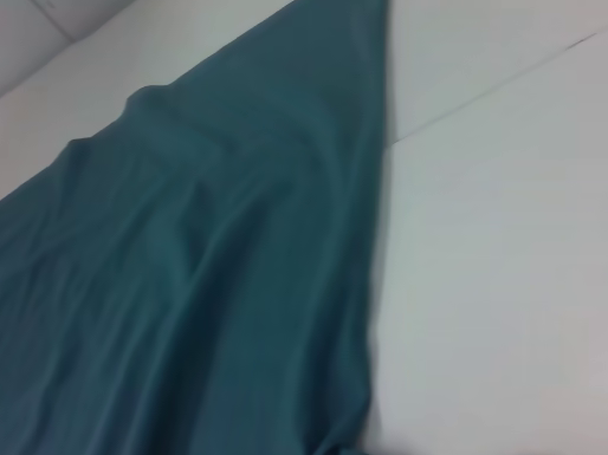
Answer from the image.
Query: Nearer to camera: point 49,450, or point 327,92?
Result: point 49,450
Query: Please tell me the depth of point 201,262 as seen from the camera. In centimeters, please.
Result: 43.3
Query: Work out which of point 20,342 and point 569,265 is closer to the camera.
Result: point 569,265
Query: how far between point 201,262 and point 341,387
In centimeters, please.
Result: 16.1
